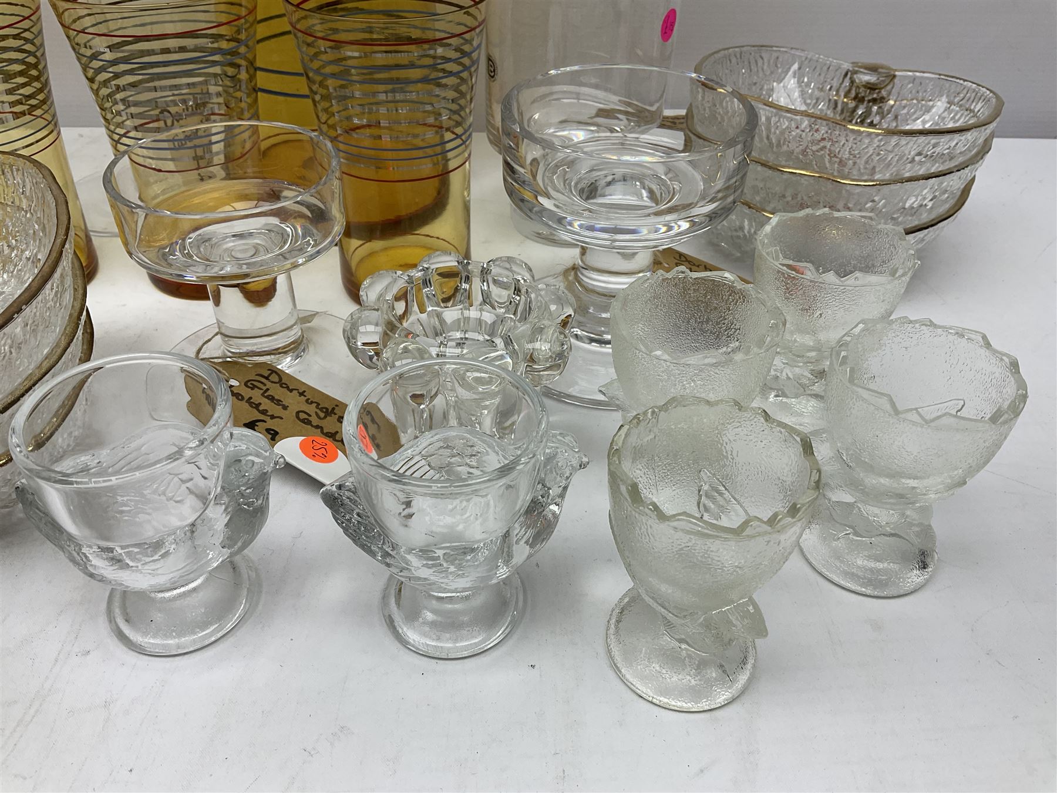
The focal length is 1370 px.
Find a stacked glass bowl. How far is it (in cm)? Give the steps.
Pixel: (853, 141)
Edges: (694, 109), (986, 151)
Apparent size = sqrt((986 - 694)^2 + (151 - 109)^2) = 295 px
True size: about 10.3 cm
Distance = focal length * true size / apparent size = 1370 * 10.3 / 295 = 47.8 cm
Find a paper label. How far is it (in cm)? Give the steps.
Pixel: (282, 405)
Edges: (209, 362), (343, 439)
Apparent size = sqrt((343 - 209)^2 + (439 - 362)^2) = 155 px
True size: about 4.9 cm
Distance = focal length * true size / apparent size = 1370 * 4.9 / 155 = 43.3 cm
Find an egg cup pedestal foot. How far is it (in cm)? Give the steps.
Pixel: (185, 610)
Edges: (114, 634), (260, 585)
Apparent size = sqrt((260 - 114)^2 + (634 - 585)^2) = 154 px
True size: about 4.3 cm
Distance = focal length * true size / apparent size = 1370 * 4.3 / 154 = 38.3 cm
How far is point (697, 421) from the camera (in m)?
0.366
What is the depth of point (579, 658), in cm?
37.1
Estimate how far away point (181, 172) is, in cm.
45.0
